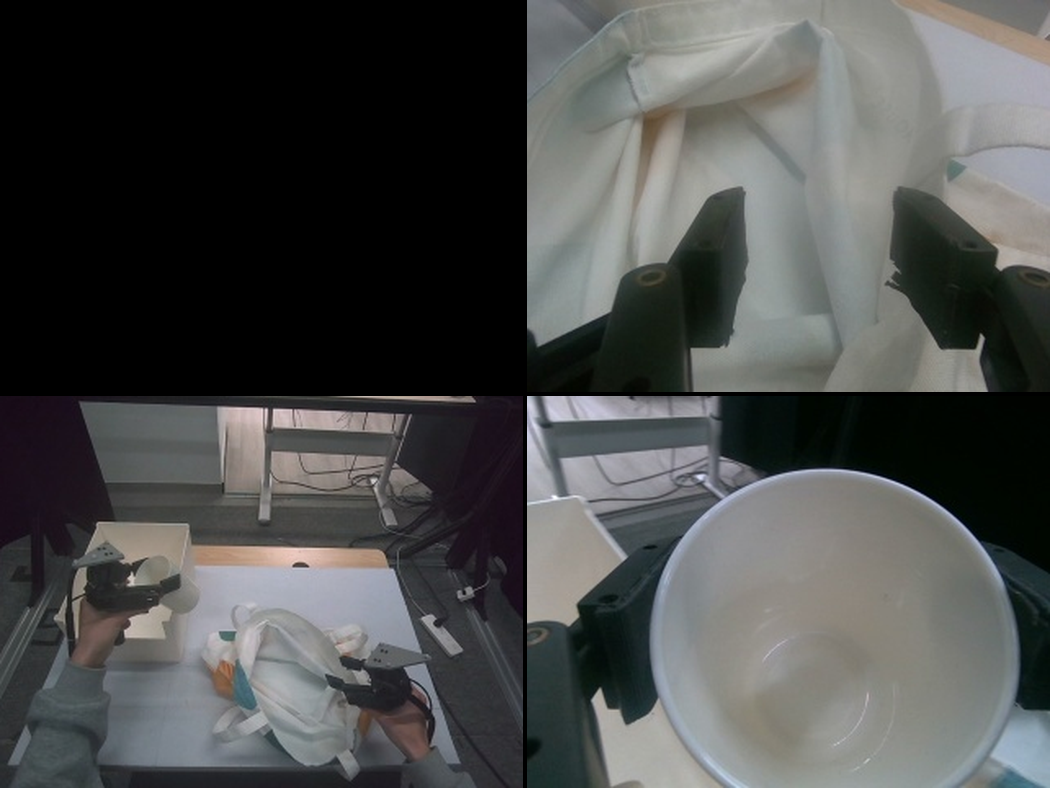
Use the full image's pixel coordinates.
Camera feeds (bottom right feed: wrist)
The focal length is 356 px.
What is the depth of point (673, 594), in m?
0.082
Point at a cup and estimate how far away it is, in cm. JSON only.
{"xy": [833, 633], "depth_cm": 12.2}
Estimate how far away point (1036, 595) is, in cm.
7.5
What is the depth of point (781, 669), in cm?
11.9
